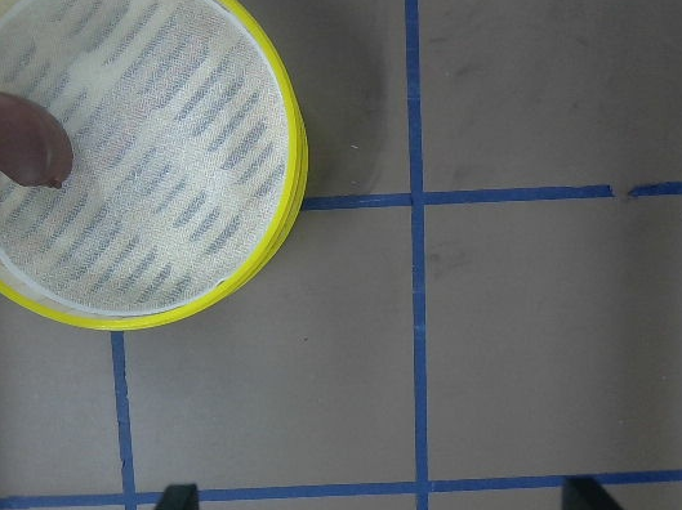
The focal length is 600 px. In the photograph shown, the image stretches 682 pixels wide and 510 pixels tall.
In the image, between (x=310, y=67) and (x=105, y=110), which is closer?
(x=105, y=110)

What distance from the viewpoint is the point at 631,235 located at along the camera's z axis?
471 mm

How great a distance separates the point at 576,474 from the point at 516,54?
1.124 feet

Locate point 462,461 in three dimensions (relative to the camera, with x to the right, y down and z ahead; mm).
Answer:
(100, 171, 490)

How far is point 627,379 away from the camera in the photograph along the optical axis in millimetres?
484

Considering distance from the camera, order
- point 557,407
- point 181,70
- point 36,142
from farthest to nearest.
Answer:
point 557,407 → point 181,70 → point 36,142

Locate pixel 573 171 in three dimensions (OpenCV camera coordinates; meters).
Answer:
(0.180, -0.065, 0.465)

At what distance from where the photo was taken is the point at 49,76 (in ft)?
1.22

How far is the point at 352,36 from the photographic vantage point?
453 millimetres

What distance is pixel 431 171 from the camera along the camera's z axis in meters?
0.46

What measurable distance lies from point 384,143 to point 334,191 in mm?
53

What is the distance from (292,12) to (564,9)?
0.20 meters

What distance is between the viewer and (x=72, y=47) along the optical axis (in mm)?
370

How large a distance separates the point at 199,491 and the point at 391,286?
9.23 inches

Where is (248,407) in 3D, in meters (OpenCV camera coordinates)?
(-0.076, 0.125, 0.484)

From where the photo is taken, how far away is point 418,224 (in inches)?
18.45

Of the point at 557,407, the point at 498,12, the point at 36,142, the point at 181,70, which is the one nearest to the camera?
the point at 36,142

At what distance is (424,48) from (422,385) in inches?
10.41

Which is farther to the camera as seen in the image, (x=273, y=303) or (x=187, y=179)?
(x=273, y=303)

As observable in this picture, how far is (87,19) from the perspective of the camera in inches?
14.39

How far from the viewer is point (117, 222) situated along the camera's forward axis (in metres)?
0.38

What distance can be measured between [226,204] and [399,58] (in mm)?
182

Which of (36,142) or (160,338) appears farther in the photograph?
(160,338)
